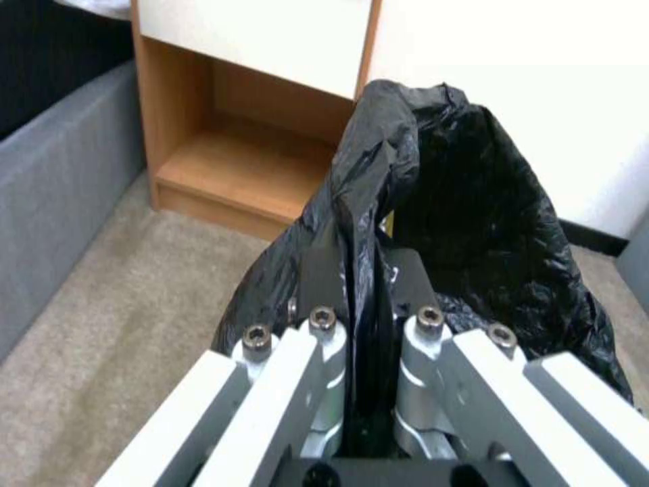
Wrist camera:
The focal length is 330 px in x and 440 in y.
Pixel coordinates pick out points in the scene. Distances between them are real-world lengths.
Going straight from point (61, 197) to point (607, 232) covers 126.4cm.
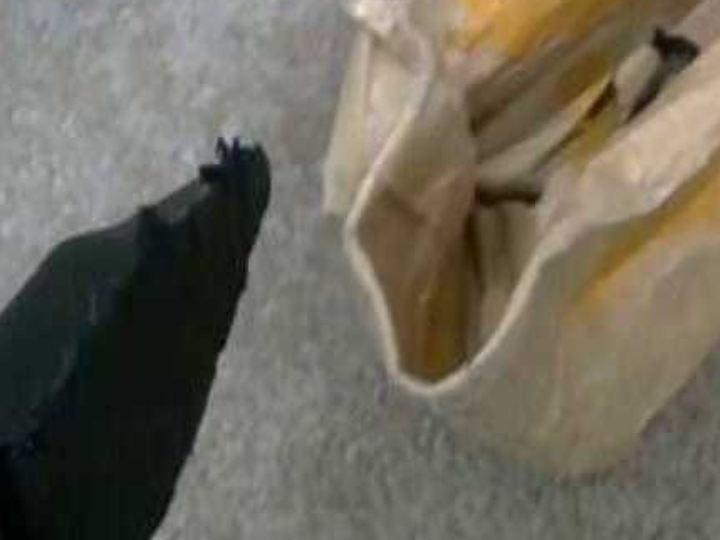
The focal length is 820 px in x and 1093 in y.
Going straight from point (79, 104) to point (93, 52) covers 1.0cm.
